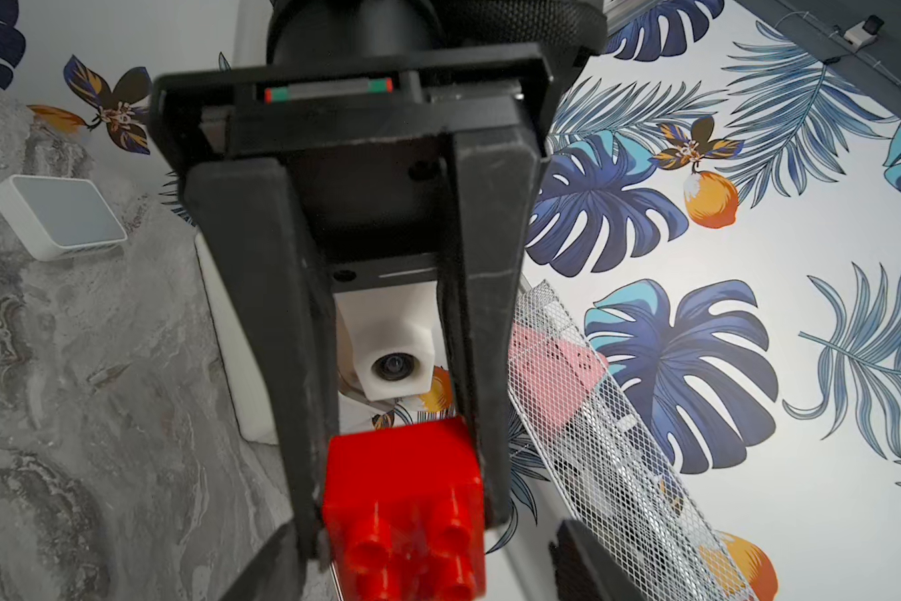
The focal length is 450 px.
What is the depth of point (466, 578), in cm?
9.4
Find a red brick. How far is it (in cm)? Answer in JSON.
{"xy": [403, 510], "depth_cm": 9.4}
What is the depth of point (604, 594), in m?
0.072
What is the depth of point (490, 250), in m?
0.096
